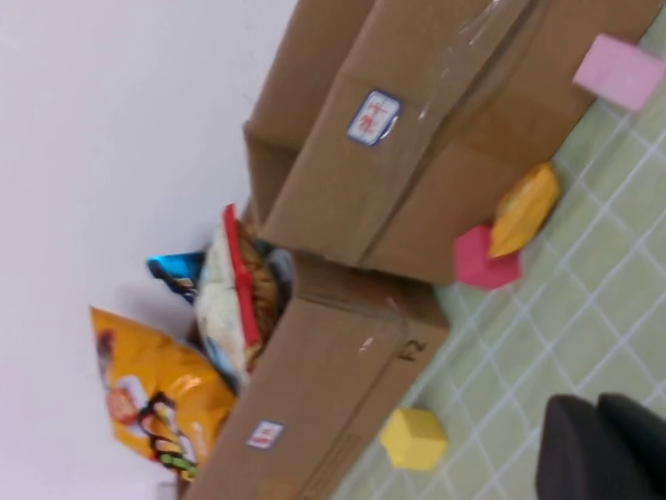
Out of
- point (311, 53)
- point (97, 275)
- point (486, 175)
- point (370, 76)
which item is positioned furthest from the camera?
point (97, 275)

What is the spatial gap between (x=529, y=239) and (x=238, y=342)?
0.252 meters

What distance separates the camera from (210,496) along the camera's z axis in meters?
0.672

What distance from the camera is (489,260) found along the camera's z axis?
0.523 meters

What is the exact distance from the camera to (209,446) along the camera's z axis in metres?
0.639

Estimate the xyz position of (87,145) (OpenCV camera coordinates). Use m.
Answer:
(-0.237, -0.101, 0.655)

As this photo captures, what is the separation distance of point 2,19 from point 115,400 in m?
0.380

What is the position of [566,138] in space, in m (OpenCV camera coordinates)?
(0.179, -0.085, 0.529)

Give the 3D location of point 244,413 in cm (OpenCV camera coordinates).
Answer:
(-7.9, 14.6, 60.3)

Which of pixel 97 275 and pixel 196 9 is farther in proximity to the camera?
pixel 97 275

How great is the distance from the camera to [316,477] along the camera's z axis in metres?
0.692

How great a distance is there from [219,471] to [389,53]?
1.391 feet

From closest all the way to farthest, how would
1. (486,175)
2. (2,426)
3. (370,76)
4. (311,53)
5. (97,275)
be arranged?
(370,76), (486,175), (311,53), (97,275), (2,426)

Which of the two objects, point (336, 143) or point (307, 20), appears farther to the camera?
point (307, 20)

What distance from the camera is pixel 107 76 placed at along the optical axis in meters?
0.618

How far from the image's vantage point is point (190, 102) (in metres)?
0.652

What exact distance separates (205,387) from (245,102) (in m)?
0.280

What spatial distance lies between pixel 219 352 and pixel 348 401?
130 mm

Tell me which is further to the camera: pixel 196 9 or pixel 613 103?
pixel 196 9

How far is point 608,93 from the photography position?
18.37 inches

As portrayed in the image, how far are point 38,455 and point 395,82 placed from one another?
0.757 metres

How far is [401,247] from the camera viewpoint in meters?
0.559

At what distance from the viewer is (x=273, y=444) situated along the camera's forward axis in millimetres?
641
